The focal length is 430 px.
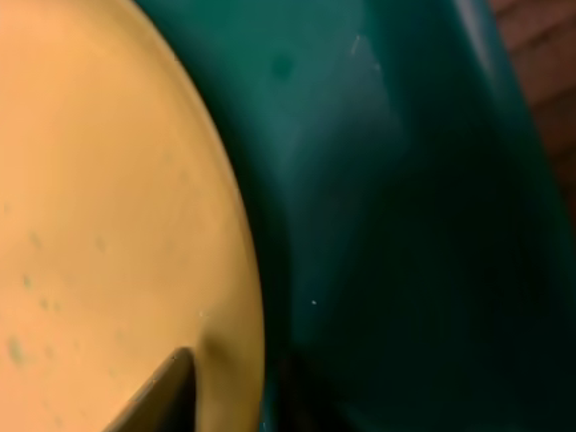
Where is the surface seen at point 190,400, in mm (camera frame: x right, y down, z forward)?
(-18, 34, 78)

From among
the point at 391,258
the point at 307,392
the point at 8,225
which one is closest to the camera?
the point at 307,392

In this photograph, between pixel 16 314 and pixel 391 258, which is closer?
pixel 391 258

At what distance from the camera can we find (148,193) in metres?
0.102

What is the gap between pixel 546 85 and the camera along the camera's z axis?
0.282ft

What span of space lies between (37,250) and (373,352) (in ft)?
0.302

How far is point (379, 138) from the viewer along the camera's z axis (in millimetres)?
93

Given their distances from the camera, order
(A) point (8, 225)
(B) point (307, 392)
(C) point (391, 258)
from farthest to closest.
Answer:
(A) point (8, 225)
(C) point (391, 258)
(B) point (307, 392)

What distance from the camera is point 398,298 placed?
0.095m

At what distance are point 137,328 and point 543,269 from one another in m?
0.090

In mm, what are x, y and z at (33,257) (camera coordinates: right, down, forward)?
(-72, 12, 114)

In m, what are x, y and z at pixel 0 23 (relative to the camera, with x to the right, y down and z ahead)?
(-0.078, -0.052, 0.107)

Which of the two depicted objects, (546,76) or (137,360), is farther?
(137,360)

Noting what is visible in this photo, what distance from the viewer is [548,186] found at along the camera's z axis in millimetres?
87

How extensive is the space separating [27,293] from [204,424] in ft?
0.208

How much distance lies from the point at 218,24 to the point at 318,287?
64mm

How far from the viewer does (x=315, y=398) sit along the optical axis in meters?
0.071

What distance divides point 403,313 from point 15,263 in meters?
0.106

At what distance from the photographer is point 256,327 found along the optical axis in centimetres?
9.8

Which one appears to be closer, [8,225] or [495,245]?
[495,245]

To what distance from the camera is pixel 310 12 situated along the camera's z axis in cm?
9.2

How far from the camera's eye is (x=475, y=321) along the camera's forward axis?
91mm

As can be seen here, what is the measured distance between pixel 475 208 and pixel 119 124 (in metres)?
0.082
